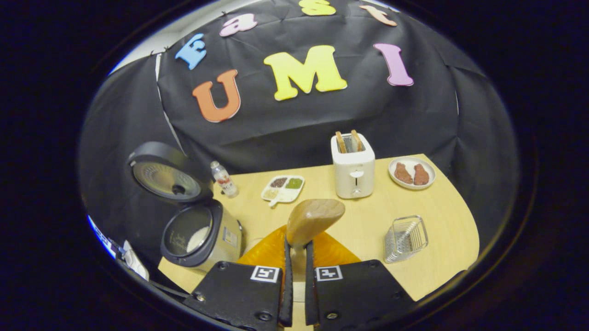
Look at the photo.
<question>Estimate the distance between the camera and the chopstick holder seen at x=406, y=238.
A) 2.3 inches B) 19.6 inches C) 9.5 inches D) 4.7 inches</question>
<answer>C)</answer>
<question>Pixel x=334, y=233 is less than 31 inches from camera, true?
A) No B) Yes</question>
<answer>B)</answer>
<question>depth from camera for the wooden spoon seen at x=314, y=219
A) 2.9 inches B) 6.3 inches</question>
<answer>A)</answer>
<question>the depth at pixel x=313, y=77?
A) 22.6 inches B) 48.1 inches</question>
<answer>A)</answer>
